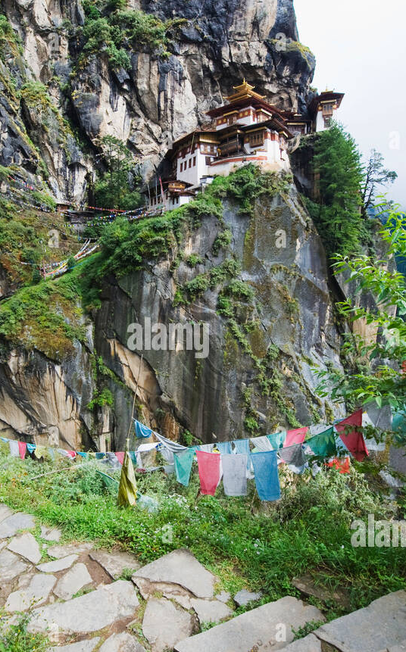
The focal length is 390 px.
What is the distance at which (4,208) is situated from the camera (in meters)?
19.3

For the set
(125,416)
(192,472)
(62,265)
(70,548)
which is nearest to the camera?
(70,548)

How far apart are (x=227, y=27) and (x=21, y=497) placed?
32.9 meters

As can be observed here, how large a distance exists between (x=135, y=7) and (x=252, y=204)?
821 inches

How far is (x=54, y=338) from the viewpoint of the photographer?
15630mm

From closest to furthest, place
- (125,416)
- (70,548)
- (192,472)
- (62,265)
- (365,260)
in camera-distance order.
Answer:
(365,260) → (70,548) → (192,472) → (125,416) → (62,265)

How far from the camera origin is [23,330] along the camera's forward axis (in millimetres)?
15293

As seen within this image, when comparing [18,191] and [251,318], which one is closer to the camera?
[251,318]

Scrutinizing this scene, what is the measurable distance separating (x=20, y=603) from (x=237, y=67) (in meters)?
33.0

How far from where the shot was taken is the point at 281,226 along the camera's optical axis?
61.0 feet

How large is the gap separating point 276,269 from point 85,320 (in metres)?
8.86

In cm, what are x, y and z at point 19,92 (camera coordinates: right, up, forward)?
(-1110, 1373, 2403)

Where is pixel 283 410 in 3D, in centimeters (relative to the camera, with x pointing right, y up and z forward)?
(319, -354, 1559)

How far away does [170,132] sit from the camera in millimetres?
27963

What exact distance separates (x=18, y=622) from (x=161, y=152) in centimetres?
2889

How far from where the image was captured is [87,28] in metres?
27.3

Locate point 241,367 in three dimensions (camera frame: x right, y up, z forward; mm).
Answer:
(1502, -1831, 15950)

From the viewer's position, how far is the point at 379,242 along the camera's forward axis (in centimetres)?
2318

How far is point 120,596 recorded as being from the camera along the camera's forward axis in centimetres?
336

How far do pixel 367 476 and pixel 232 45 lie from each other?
30968mm

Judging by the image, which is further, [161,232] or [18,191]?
[18,191]

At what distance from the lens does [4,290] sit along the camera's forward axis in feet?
58.7

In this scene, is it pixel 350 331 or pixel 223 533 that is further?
pixel 350 331
